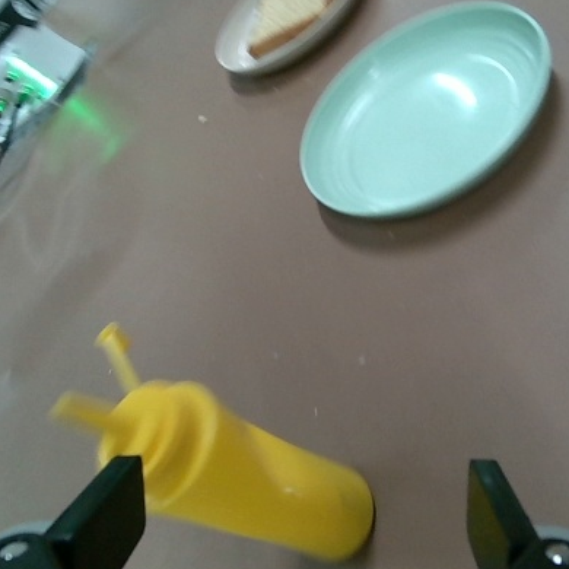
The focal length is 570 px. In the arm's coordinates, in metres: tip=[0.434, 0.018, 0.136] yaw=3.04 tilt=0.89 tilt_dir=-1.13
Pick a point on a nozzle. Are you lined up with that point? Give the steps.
Nozzle: pixel (115, 345)
Where the gripper would land, going straight down: (485, 538)
Error right in the picture ≈ -0.078 m
Error up in the picture ≈ 0.055 m
Picture right, in the arm's axes = (cos(yaw), sin(yaw)) = (cos(3.04), sin(3.04)) = (-0.995, 0.101)
Picture up, in the arm's axes = (-sin(yaw), cos(yaw)) = (-0.101, -0.995)
Move = error right × picture right + error up × picture up = -0.078 × (-0.995, 0.101) + 0.055 × (-0.101, -0.995) = (0.072, -0.063) m
Goal = tip + move = (0.434, 0.018) + (0.072, -0.063) = (0.506, -0.045) m
Length of the move = √(0.072² + (-0.063)²) = 0.096 m
Lined up (within 0.02 m)? 0.096 ≥ 0.02, so no
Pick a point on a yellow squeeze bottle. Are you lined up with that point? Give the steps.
Yellow squeeze bottle: pixel (216, 471)
Where the gripper would land, going straight down: (485, 538)
Error right in the picture ≈ -0.045 m
Error up in the picture ≈ 0.009 m
Picture right, in the arm's axes = (cos(yaw), sin(yaw)) = (cos(3.04), sin(3.04)) = (-0.995, 0.101)
Picture up, in the arm's axes = (-sin(yaw), cos(yaw)) = (-0.101, -0.995)
Move = error right × picture right + error up × picture up = -0.045 × (-0.995, 0.101) + 0.009 × (-0.101, -0.995) = (0.044, -0.013) m
Goal = tip + move = (0.434, 0.018) + (0.044, -0.013) = (0.478, 0.005) m
Length of the move = √(0.044² + (-0.013)²) = 0.046 m
Lined up (within 0.02 m)? 0.046 ≥ 0.02, so no
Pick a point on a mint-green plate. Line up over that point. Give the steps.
Mint-green plate: pixel (423, 114)
Where the gripper would land, going straight down: (485, 538)
Error right in the picture ≈ -0.001 m
Error up in the picture ≈ 0.298 m
Picture right, in the arm's axes = (cos(yaw), sin(yaw)) = (cos(3.04), sin(3.04)) = (-0.995, 0.101)
Picture up, in the arm's axes = (-sin(yaw), cos(yaw)) = (-0.101, -0.995)
Move = error right × picture right + error up × picture up = -0.001 × (-0.995, 0.101) + 0.298 × (-0.101, -0.995) = (-0.029, -0.297) m
Goal = tip + move = (0.434, 0.018) + (-0.029, -0.297) = (0.405, -0.279) m
Length of the move = √((-0.029)² + (-0.297)²) = 0.298 m
Already lined up (within 0.02 m)? 0.298 ≥ 0.02, so no
